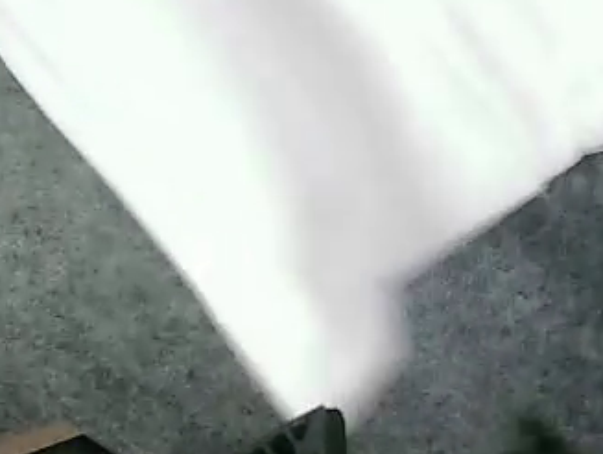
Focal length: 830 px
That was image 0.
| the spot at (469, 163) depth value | 21.0 cm |
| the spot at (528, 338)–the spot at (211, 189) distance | 9.4 cm |
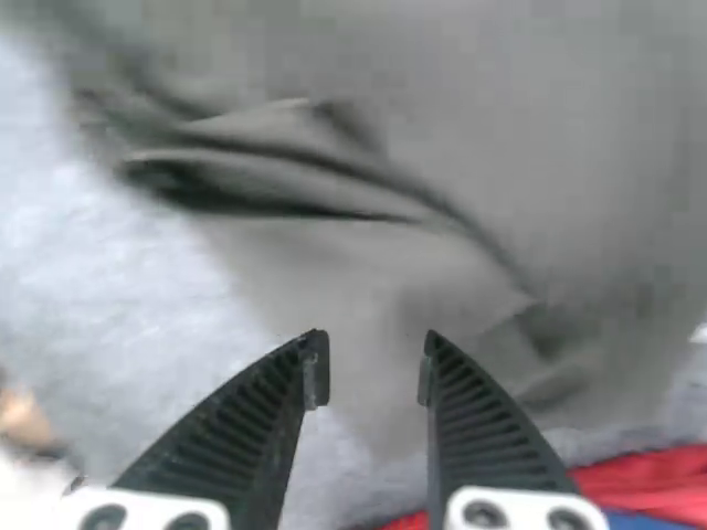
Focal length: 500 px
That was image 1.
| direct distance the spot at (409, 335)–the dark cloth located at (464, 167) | 6.2 cm |
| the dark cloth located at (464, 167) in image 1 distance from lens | 14.4 cm |
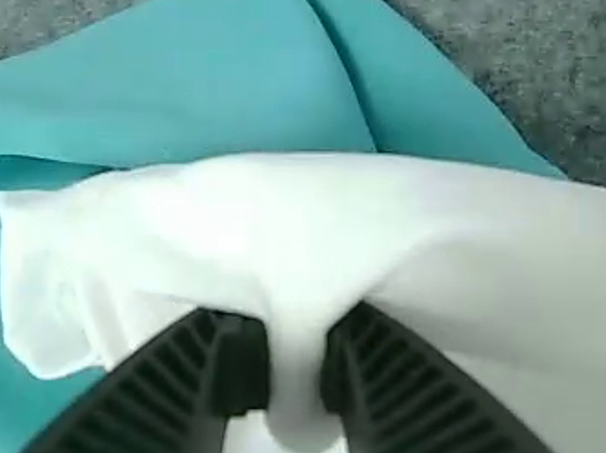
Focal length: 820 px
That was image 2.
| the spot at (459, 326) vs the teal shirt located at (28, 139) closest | the spot at (459, 326) |
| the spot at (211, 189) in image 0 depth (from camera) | 21.8 cm |
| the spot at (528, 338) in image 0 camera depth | 22.2 cm |
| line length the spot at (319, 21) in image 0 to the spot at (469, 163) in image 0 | 5.0 cm |
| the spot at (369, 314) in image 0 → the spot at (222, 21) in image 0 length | 8.3 cm |
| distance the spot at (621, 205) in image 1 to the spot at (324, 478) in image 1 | 15.5 cm |
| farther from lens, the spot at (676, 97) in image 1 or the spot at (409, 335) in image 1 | the spot at (409, 335) in image 1 |
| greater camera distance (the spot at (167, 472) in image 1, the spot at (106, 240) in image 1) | the spot at (106, 240) in image 1 |
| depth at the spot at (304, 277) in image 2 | 12.9 cm |
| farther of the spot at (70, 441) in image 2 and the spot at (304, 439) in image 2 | the spot at (304, 439) in image 2 |
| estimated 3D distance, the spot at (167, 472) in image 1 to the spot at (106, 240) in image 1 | 10.4 cm |
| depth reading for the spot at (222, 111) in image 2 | 19.7 cm |
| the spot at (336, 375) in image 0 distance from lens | 22.9 cm |
